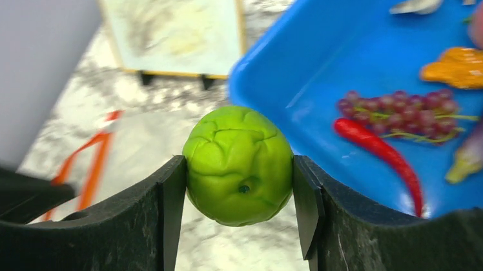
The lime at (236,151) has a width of 2.0 inches.
